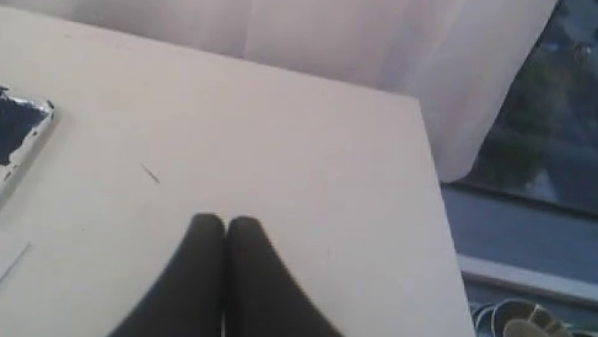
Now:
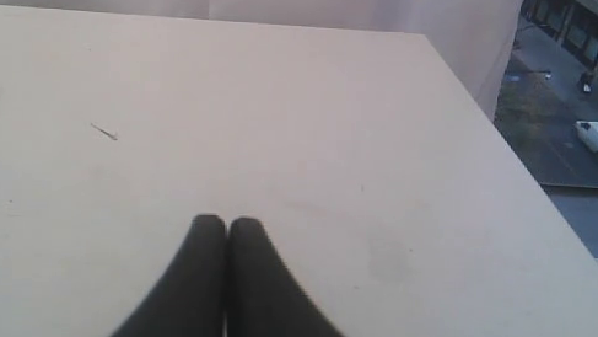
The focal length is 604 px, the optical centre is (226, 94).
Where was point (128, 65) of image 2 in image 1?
[174, 103]
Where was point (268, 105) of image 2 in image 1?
[278, 159]
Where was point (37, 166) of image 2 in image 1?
[103, 198]
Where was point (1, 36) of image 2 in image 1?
[77, 58]
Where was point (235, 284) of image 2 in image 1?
on the gripper
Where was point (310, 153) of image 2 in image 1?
[302, 212]
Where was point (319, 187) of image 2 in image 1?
[303, 245]
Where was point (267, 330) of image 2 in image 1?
on the gripper
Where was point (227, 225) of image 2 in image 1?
on the gripper
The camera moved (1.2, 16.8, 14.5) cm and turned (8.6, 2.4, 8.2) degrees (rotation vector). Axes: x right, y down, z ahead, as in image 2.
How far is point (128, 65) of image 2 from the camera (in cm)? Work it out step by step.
In image 1: (174, 103)
Lens distortion: small
With the camera's turn undone = (174, 103) rotated by (-8.6, -2.4, -8.2) degrees = (156, 204)
Disparity in y = 204 − 65 = 139 px
Pixels from centre = 204 − 94 = 110 px
Depth = (focal length × move down − pixels from centre × move ahead) ÷ disparity = (604 × 16.8 − 110 × 14.5) ÷ 139 = (10147.2 − 1595) ÷ 139 = 8552.2 ÷ 139 = 61.5 cm
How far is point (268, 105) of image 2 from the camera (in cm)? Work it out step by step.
In image 1: (278, 159)
Lens distortion: small
With the camera's turn undone = (278, 159) rotated by (-8.6, -2.4, -8.2) degrees = (269, 246)
Disparity in y = 246 − 105 = 141 px
Pixels from centre = 246 − 94 = 152 px
Depth = (focal length × move down − pixels from centre × move ahead) ÷ disparity = (604 × 16.8 − 152 × 14.5) ÷ 141 = (10147.2 − 2204) ÷ 141 = 7943.2 ÷ 141 = 56.3 cm
